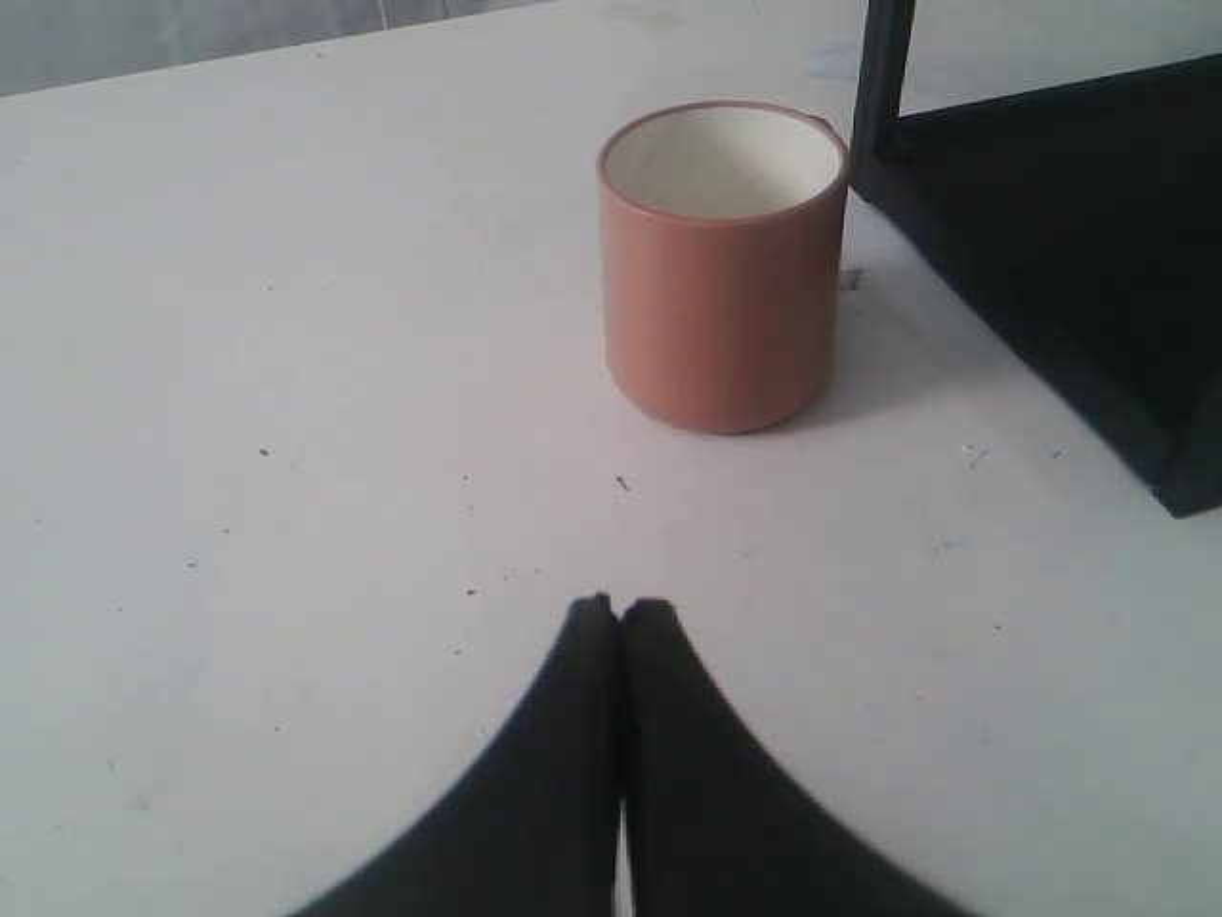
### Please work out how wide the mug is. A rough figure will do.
0.08 m

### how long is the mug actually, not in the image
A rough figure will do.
0.12 m

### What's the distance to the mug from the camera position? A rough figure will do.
0.28 m

